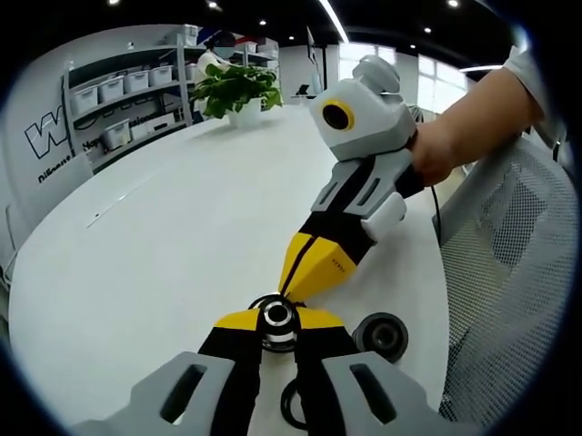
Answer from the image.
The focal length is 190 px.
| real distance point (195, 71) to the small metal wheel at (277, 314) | 265.6 cm. |
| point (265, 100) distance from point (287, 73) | 456.2 cm. |
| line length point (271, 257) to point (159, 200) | 24.7 cm. |
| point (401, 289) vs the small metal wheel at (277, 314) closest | The small metal wheel at (277, 314). |
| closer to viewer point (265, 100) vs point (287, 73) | Point (265, 100). |
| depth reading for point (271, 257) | 18.6 cm. |
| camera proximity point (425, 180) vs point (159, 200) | Point (425, 180). |
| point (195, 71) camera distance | 160.4 cm. |
